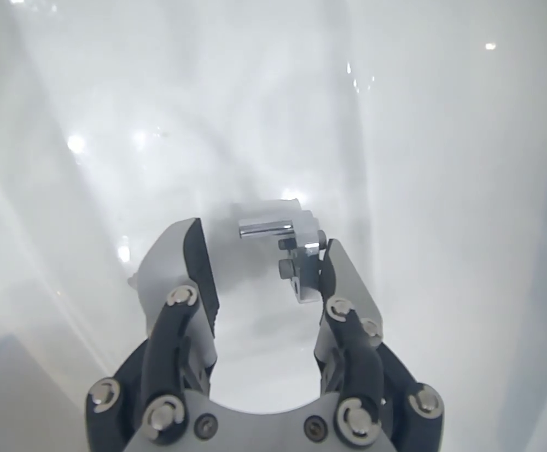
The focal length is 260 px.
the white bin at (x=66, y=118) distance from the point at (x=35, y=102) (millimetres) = 13
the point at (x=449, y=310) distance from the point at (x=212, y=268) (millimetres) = 153
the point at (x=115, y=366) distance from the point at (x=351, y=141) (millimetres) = 178
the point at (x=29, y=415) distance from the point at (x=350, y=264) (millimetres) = 194
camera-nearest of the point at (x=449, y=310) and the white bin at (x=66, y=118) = white bin at (x=66, y=118)
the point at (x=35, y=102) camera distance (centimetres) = 9.6
